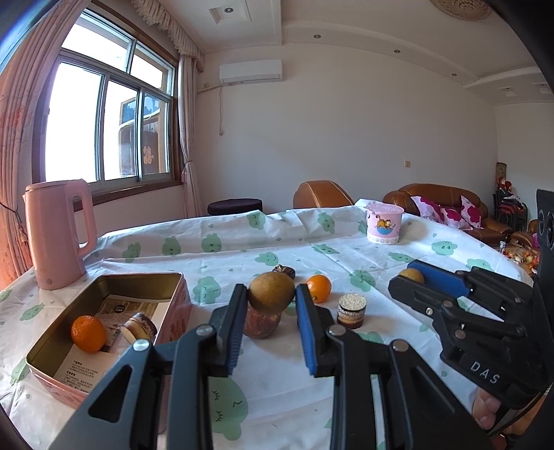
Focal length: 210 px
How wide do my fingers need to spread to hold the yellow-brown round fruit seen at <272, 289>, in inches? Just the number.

1.0

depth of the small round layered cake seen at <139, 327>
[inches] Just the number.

6.8

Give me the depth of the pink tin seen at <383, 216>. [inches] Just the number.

17.2

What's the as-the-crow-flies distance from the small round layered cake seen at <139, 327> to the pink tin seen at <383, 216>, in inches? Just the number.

19.5

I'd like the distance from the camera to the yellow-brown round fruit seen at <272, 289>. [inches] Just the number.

4.4

